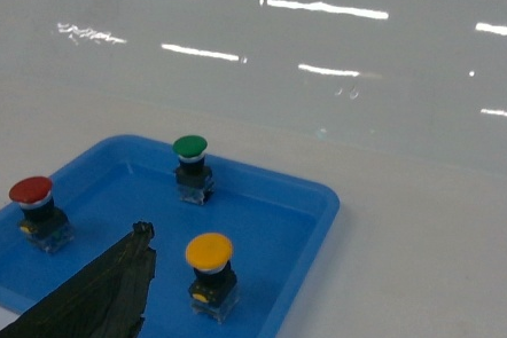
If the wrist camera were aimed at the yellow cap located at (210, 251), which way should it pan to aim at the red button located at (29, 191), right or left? Left
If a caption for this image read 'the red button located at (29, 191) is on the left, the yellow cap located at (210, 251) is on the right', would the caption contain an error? No
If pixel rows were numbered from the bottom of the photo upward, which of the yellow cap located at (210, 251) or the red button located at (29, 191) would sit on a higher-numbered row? The red button
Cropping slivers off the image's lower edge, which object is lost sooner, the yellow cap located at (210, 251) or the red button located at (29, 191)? The yellow cap
